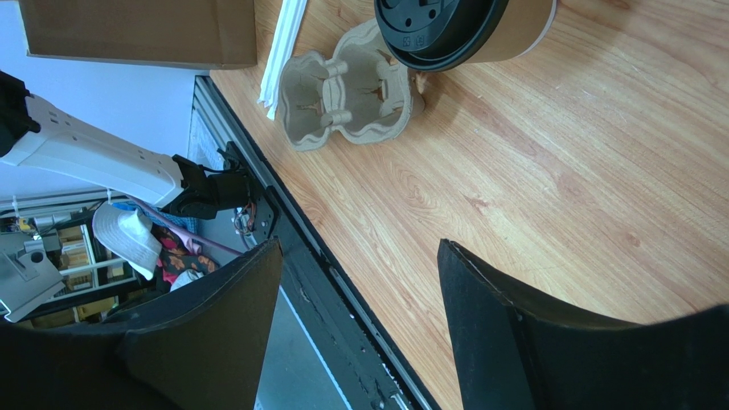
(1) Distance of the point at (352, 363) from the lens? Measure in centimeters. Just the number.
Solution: 49.1
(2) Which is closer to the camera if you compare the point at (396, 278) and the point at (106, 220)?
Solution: point at (396, 278)
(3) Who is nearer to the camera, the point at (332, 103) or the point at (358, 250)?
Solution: point at (332, 103)
